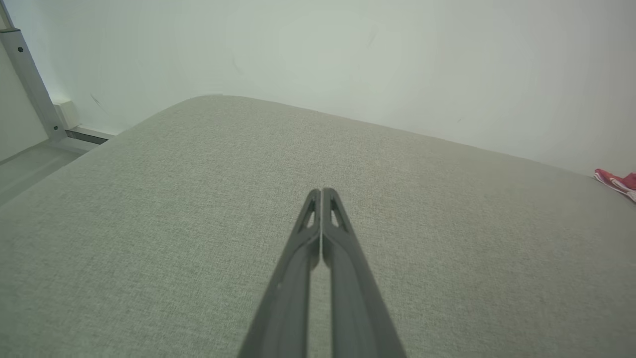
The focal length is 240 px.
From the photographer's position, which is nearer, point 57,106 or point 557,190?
point 557,190

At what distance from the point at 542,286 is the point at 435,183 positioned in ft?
0.490

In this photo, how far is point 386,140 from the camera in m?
0.398

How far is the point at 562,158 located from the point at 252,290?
86.9cm

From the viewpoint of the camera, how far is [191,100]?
1.434ft

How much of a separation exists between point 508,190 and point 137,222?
446 millimetres

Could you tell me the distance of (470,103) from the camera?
1.960 feet

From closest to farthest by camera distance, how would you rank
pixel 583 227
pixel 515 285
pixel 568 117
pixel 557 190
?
pixel 515 285 → pixel 583 227 → pixel 557 190 → pixel 568 117

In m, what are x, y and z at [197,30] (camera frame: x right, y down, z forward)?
(-0.297, -0.392, 0.573)

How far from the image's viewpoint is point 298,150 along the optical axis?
32.4cm

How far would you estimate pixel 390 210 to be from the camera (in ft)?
0.851

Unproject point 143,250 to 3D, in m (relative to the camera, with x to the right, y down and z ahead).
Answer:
(-0.140, 0.049, 0.188)

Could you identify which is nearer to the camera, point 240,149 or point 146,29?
point 240,149

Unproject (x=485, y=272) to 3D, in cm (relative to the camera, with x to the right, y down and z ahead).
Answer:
(15.4, 7.7, 21.9)

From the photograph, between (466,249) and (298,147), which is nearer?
(466,249)

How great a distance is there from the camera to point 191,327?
0.157 meters

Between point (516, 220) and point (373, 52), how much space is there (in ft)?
1.547

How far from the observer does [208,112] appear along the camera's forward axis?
15.54 inches

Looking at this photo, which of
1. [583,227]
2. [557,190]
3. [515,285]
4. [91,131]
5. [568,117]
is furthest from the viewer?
[91,131]

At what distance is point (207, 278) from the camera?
182 millimetres

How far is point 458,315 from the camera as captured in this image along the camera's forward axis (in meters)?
0.187

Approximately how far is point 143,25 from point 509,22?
85.6 centimetres

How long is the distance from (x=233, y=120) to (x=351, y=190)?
228mm
